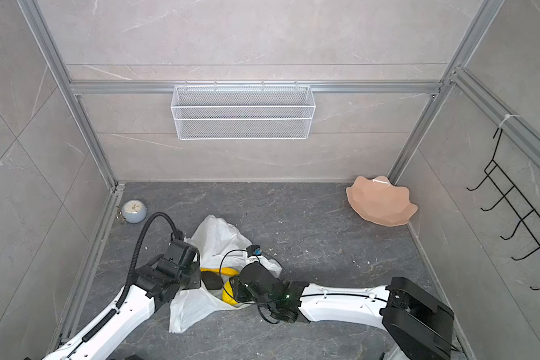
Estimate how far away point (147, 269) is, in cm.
58.3
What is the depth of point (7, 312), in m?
0.72
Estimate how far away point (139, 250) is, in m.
0.58
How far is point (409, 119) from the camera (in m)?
1.04
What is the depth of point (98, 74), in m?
0.92
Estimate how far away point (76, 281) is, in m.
1.00
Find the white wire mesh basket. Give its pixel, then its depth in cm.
(291, 116), 89.6 cm
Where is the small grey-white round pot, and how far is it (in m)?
(132, 210), 1.081 m
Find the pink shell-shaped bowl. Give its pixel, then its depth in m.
(382, 202), 1.141 m
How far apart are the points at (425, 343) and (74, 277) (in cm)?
102.0
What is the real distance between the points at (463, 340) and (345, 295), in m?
0.63
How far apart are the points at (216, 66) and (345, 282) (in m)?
0.79
